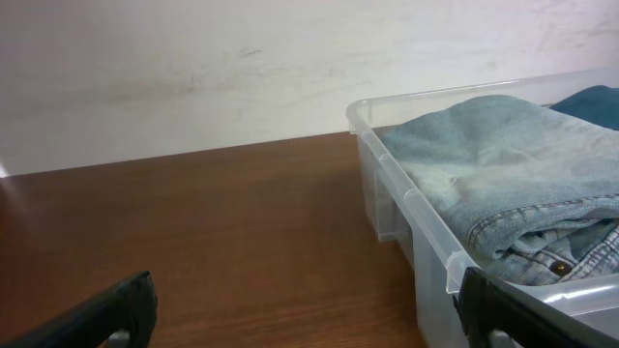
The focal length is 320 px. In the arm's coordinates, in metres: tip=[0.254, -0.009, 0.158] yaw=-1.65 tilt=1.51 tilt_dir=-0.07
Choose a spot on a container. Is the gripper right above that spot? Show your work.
Container: at (394, 187)
Spot straight below the gripper: below the picture
Error right in the picture: about 0.053 m
Error up in the picture: about 0.116 m
Picture right, in the arm's axes = (cos(yaw), sin(yaw)) = (cos(-1.65), sin(-1.65)) = (-0.079, -0.997)
Picture up, in the arm's axes = (-sin(yaw), cos(yaw)) = (0.997, -0.079)
Move = error right * picture right + error up * picture up = 0.053 * (-0.079, -0.997) + 0.116 * (0.997, -0.079) = (0.111, -0.062) m
New position = tip + move = (0.254, -0.009) + (0.111, -0.062) = (0.365, -0.071) m
Distance to move = sqrt(0.111^2 + (-0.062)^2) = 0.127 m
Lined up (within 0.02 m)? 0.127 >= 0.02, so no
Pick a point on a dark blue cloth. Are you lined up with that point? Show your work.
Dark blue cloth: at (592, 105)
Spot straight below the gripper: below the picture
Error right in the picture: about 0.305 m
Error up in the picture: about 0.270 m
Picture right, in the arm's axes = (cos(yaw), sin(yaw)) = (cos(-1.65), sin(-1.65)) = (-0.079, -0.997)
Picture up, in the arm's axes = (-sin(yaw), cos(yaw)) = (0.997, -0.079)
Move = error right * picture right + error up * picture up = 0.305 * (-0.079, -0.997) + 0.270 * (0.997, -0.079) = (0.245, -0.325) m
New position = tip + move = (0.254, -0.009) + (0.245, -0.325) = (0.499, -0.334) m
Distance to move = sqrt(0.245^2 + (-0.325)^2) = 0.407 m
Lined up (within 0.02 m)? 0.407 >= 0.02, so no
